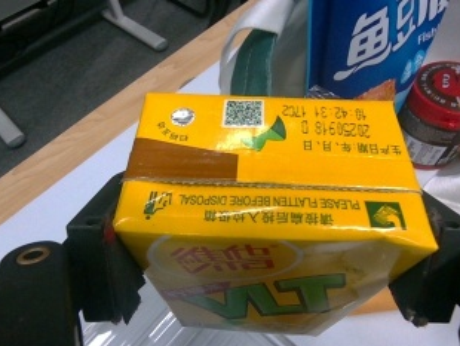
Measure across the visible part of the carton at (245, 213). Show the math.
Actual span ~ 6.7 cm
Edge pixels: (118, 209), (426, 220)
Span in the image = sqrt((426 - 118)**2 + (220 - 209)**2) = 308 px
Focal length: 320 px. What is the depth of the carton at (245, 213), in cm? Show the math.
Depth = focal length * actual span / span in the image = 320 * 6.7 / 308 = 7.0 cm
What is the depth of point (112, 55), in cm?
152.5
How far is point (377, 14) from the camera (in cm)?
18.1
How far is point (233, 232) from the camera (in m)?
0.068
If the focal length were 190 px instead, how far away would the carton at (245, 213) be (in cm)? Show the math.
Depth = focal length * actual span / span in the image = 190 * 6.7 / 308 = 4.1 cm
